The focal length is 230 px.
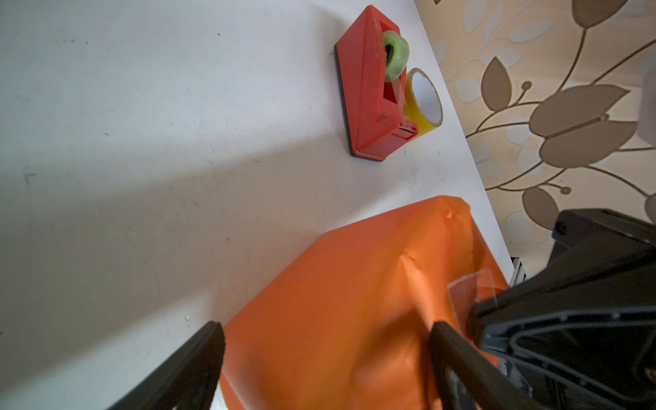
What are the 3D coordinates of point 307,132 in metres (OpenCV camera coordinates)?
(-0.021, -0.074, 0.250)

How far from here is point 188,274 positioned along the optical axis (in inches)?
6.17

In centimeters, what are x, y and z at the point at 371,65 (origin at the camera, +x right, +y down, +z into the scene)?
(5.0, -14.9, 25.9)

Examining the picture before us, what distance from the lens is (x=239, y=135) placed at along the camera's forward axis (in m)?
0.201

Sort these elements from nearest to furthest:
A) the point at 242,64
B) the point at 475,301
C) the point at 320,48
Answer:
the point at 475,301 < the point at 242,64 < the point at 320,48

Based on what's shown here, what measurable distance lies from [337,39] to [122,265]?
0.343 m

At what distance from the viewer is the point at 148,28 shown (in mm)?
176

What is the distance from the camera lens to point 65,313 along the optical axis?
0.394 feet

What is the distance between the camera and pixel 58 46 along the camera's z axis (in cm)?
14.3

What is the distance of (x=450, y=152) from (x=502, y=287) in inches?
16.10

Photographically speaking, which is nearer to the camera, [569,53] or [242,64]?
[242,64]

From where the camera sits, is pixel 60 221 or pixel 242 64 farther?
pixel 242 64

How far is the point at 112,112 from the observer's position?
0.495 feet

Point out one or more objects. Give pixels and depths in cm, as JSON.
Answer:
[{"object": "red tape dispenser", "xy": [369, 96], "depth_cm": 26.1}, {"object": "yellow tape roll", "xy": [424, 107], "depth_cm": 34.2}]

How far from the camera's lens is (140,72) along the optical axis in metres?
0.166

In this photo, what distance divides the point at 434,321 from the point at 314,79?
26.6 cm

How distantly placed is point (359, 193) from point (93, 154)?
23.1cm

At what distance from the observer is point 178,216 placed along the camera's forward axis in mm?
160
